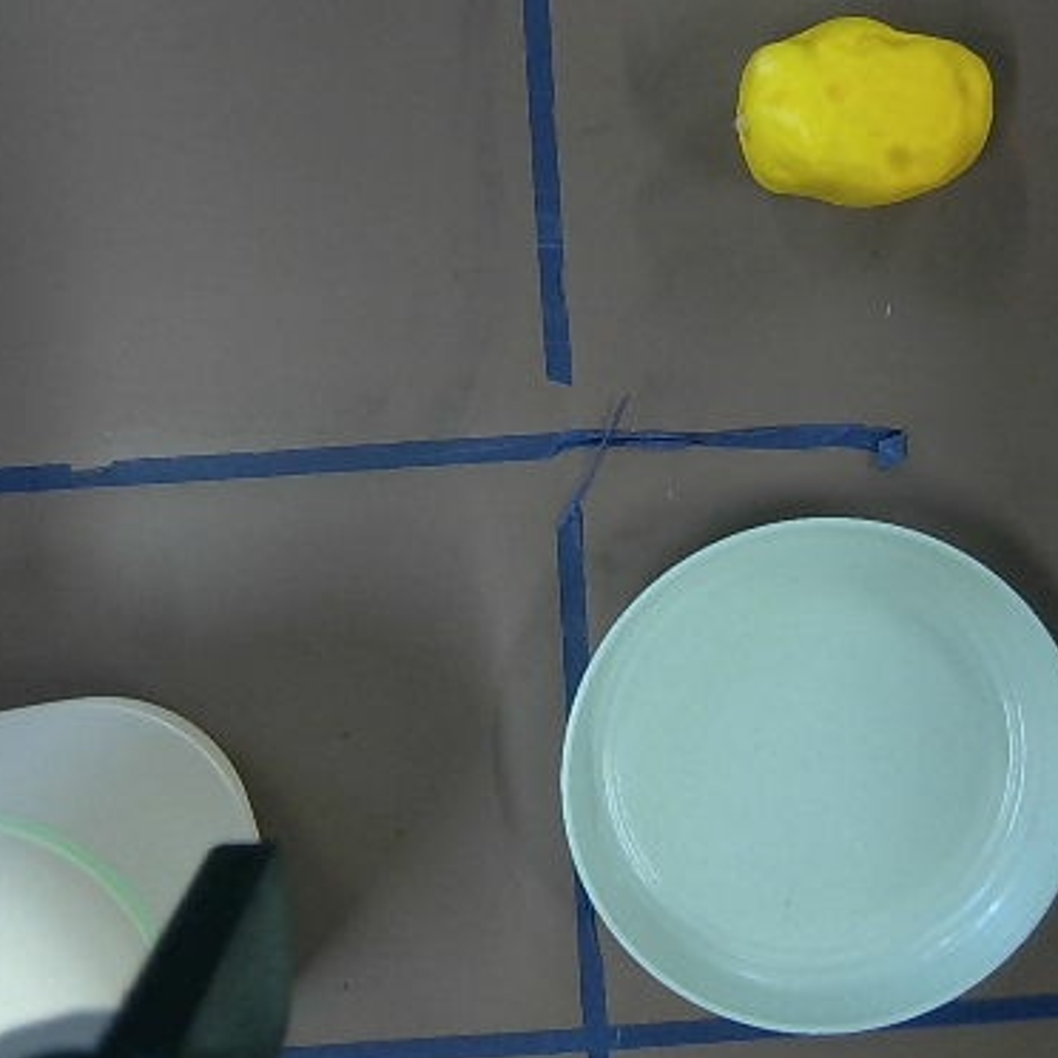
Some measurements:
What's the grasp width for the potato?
My estimate is 0.091 m.
